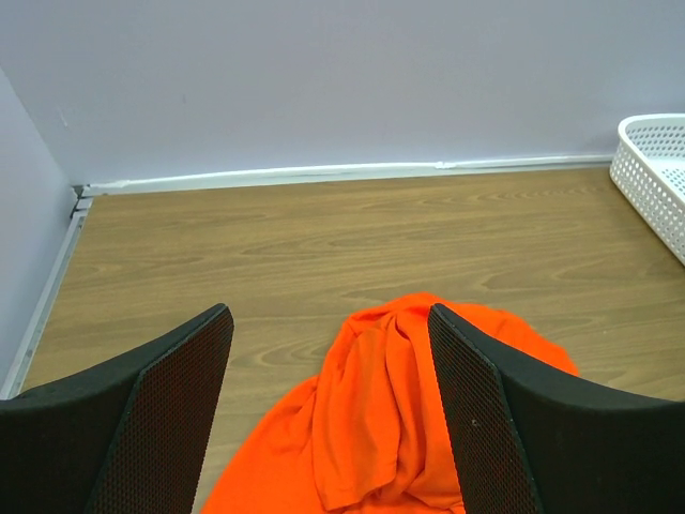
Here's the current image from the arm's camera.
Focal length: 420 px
Comparing the spot at (x=617, y=107) and the spot at (x=228, y=105), the more distant object is the spot at (x=617, y=107).
Comparing the spot at (x=304, y=139) and the spot at (x=8, y=207), the more distant object is the spot at (x=304, y=139).
From the viewpoint of this photo, the spot at (x=313, y=139) is 0.675 metres away.
The distance between the lens and the spot at (x=32, y=225) is 0.564 metres.
Judging by eye, the spot at (x=290, y=225) is 0.618 metres from the camera.
The estimated distance from the spot at (x=32, y=225) to the spot at (x=617, y=107) is 0.928 metres.
distance from the spot at (x=290, y=225) to the spot at (x=313, y=139) is roughly 0.157 metres
